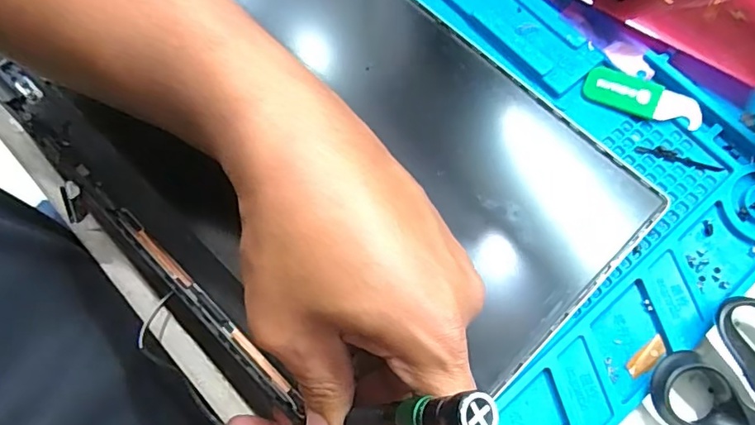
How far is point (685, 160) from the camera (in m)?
0.303
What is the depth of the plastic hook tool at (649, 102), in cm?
31.1
